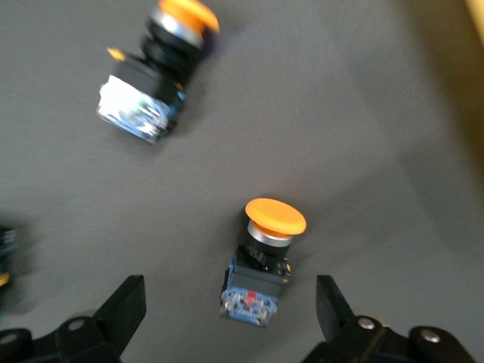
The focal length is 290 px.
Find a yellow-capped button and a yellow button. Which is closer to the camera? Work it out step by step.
Yellow-capped button: at (190, 13), depth ~ 14.8 cm
Yellow button: at (274, 217), depth ~ 18.3 cm
Comparison: 14.8 < 18.3
Answer: yellow-capped button
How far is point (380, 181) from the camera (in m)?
0.200
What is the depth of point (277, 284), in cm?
19.3
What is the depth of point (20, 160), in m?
0.196
